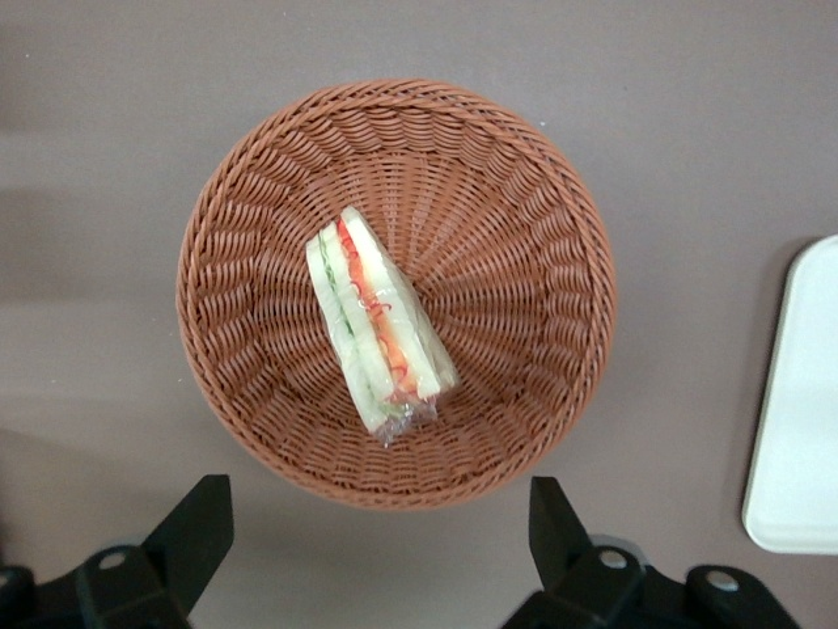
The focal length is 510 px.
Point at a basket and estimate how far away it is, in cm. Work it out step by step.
Location: (550, 250)
Edge pixels: (211, 178), (582, 410)
Apparent size = √((582 - 211)² + (410 - 178)²) = 438 px
True size ≈ 28.7 cm
Depth = focal length × true size / apparent size = 510 × 28.7 / 438 = 33.4 cm
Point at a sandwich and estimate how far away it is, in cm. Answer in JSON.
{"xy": [377, 329], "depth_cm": 29.3}
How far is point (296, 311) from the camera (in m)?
0.379
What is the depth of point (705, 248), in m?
0.379
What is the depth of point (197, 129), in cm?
36.5
